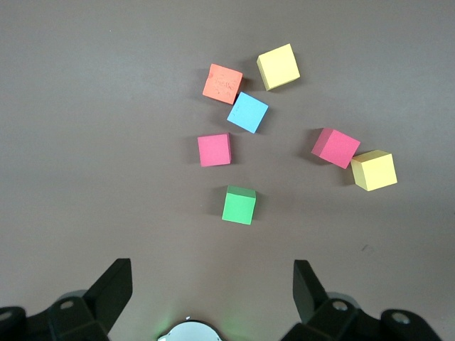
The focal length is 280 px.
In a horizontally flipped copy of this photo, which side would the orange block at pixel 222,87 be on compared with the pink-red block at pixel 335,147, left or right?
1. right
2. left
1. right

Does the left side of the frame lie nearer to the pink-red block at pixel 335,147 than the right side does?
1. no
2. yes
1. no

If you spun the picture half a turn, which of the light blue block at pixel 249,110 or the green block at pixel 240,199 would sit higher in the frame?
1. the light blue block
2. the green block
2. the green block

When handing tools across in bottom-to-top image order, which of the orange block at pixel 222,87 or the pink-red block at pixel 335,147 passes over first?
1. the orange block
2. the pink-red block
2. the pink-red block

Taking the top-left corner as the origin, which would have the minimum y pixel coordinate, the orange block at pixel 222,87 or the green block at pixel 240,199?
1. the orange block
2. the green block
1. the orange block

